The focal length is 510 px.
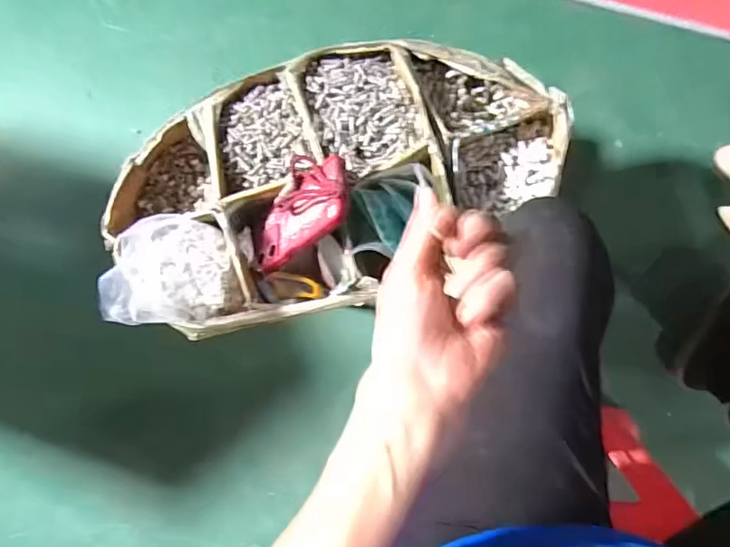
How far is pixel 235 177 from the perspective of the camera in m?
0.61

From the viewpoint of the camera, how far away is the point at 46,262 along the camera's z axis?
47.96 inches

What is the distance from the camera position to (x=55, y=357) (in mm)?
1204

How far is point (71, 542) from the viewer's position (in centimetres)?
118.7

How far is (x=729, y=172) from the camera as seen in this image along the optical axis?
0.16m

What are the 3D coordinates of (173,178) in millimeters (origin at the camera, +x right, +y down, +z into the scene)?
(-253, -125, 671)

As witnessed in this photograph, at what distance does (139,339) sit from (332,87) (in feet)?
2.89

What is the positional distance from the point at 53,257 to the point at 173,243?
826 mm

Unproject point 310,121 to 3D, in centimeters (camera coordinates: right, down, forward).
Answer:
(-6.3, -17.5, 58.5)

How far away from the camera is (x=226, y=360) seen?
1.21m

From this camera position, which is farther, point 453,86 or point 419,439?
point 453,86

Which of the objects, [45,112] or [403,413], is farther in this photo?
[45,112]

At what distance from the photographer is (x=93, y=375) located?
3.984 ft

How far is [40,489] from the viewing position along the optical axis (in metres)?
1.19

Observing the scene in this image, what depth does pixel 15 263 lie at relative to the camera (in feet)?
3.94

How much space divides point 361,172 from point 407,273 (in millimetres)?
315

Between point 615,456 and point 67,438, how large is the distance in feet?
3.84

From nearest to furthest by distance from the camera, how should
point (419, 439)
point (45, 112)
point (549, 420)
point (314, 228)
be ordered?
point (419, 439) → point (549, 420) → point (314, 228) → point (45, 112)

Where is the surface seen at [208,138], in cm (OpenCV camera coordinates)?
(-18.4, -16.0, 59.9)

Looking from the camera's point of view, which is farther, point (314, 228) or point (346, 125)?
point (346, 125)

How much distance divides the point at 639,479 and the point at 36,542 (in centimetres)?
129.4

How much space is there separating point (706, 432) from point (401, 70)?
0.78m

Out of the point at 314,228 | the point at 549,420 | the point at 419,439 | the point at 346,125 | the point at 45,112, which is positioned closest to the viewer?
the point at 419,439
